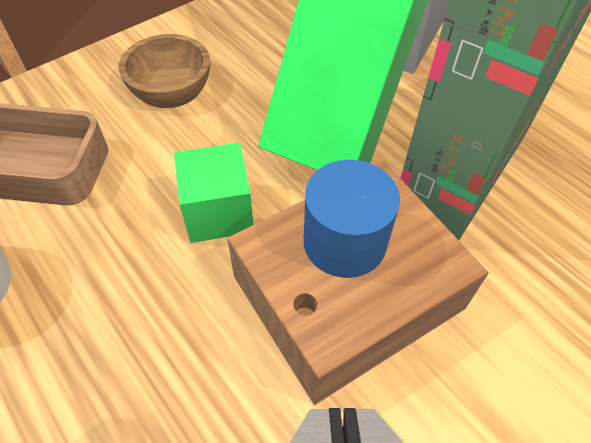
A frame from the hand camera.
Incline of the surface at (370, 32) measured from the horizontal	52°
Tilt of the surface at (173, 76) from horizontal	0°
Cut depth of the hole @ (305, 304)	1.3 centimeters
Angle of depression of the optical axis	55°
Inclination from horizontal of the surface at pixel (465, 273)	0°
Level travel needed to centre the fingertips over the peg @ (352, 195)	9.6 centimeters
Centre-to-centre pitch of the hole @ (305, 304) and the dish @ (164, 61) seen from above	19.1 centimeters
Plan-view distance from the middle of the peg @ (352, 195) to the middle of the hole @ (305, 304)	3.5 centimeters
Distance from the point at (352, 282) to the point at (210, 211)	7.9 centimeters
